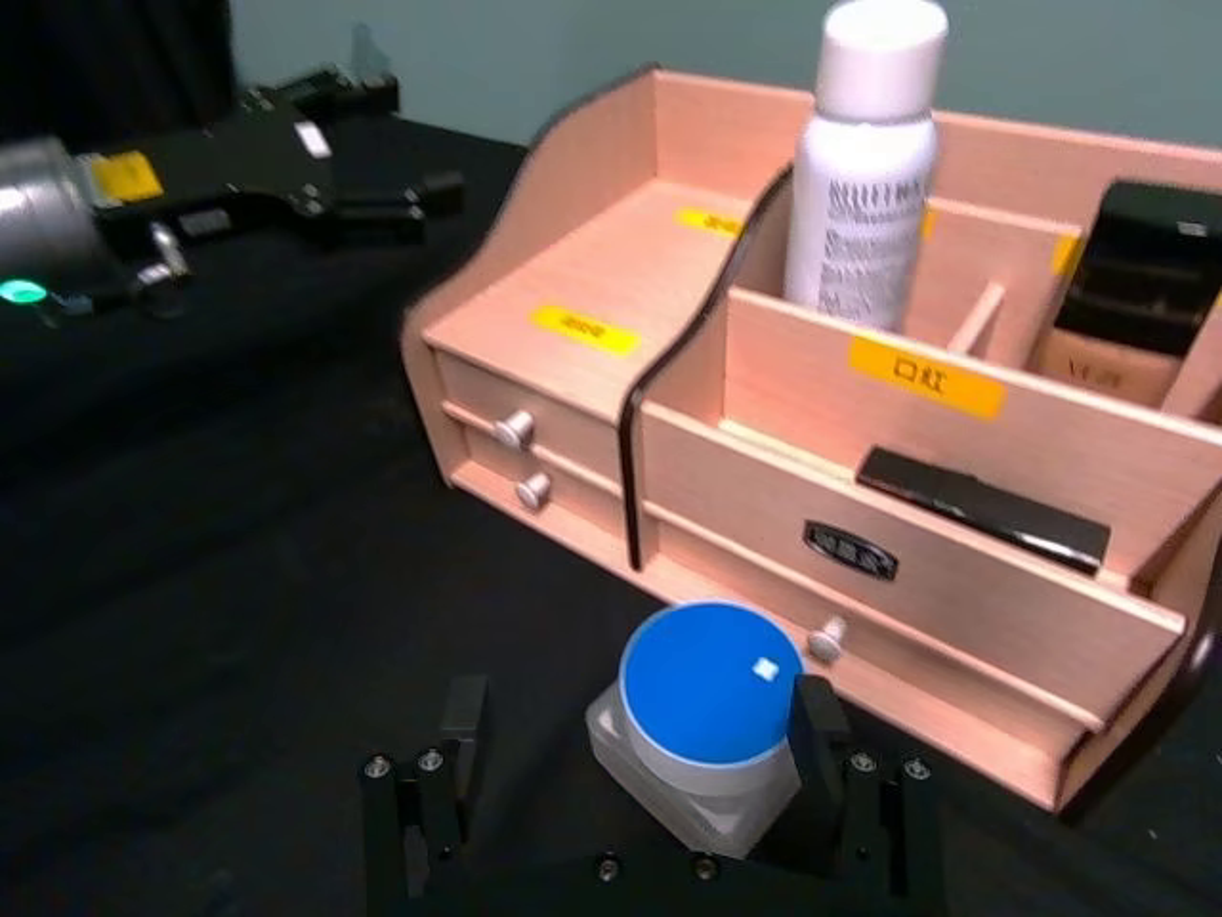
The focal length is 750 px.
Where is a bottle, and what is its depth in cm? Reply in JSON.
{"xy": [867, 151], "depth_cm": 22.6}
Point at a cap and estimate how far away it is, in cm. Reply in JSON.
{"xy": [881, 58], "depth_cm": 21.1}
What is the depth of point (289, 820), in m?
0.251
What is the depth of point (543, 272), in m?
0.339
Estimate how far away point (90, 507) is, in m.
0.371
